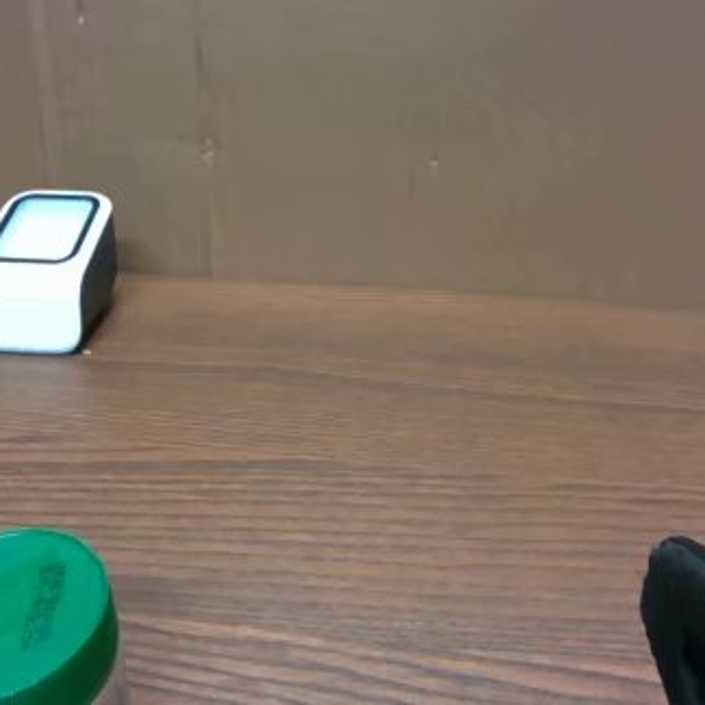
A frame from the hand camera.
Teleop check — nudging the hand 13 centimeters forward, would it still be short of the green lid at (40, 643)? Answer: No
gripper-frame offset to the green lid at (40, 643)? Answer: Left: 7.7 centimeters, down: 9.7 centimeters and forward: 7.0 centimeters
